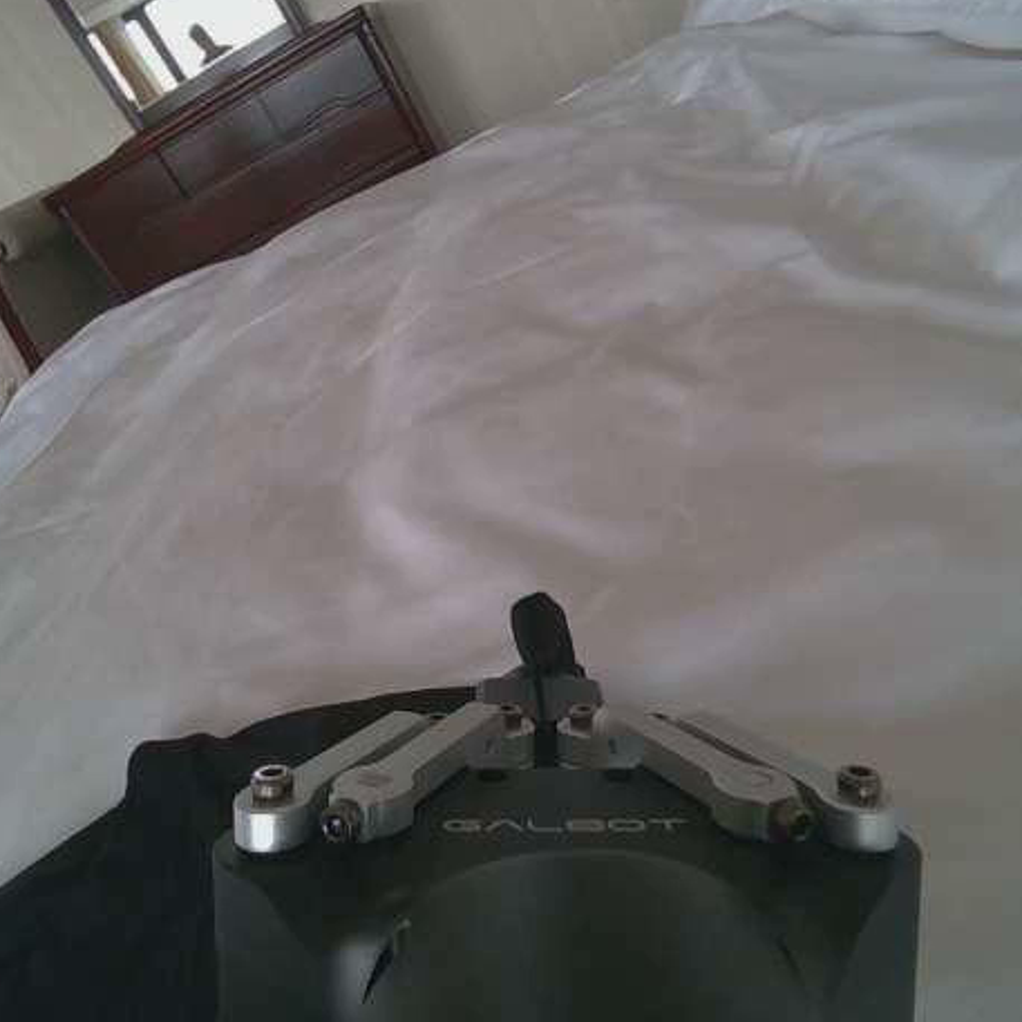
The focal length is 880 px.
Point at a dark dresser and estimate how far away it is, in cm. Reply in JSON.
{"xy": [314, 121], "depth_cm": 259.2}
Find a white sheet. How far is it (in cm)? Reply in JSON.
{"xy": [792, 352], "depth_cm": 36.3}
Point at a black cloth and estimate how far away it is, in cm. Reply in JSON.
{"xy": [101, 933], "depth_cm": 27.8}
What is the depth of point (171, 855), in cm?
29.0
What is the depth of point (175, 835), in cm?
29.6
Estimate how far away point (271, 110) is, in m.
2.58
